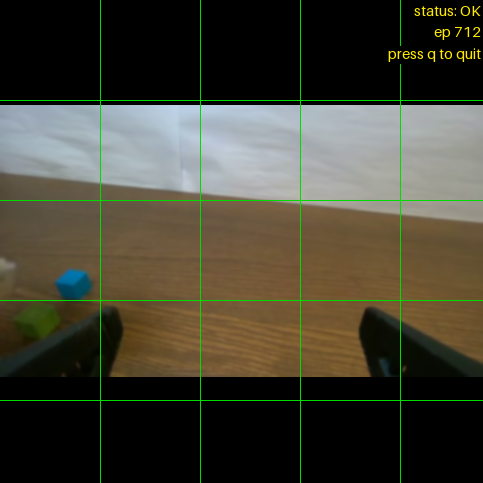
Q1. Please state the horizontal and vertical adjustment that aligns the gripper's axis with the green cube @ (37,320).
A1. left by 21.6 cm / down by 12.0 cm

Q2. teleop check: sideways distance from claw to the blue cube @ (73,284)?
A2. left by 21.6 cm

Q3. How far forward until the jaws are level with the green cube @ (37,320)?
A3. 11.2 cm

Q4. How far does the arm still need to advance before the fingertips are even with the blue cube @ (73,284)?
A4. 17.3 cm

